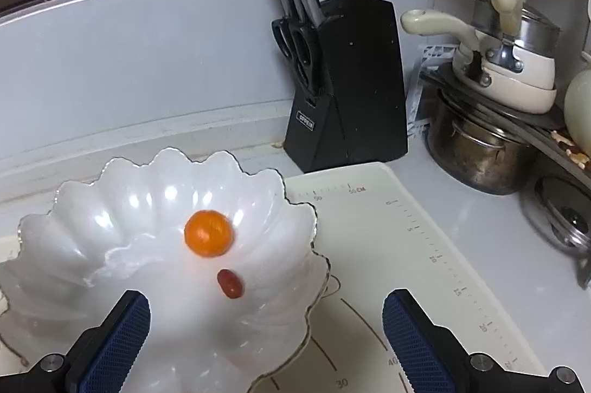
If the black knife block at (355, 120) tows the red date behind it, which way is the pair heading in the image, right or left?
Options: right | left
-> right
Were the black knife block at (355, 120) and the orange fruit at (207, 233) swapped, would the camera then see the black knife block at (355, 120) to the right or left of the orange fruit at (207, 233)?
Options: left | right
-> left
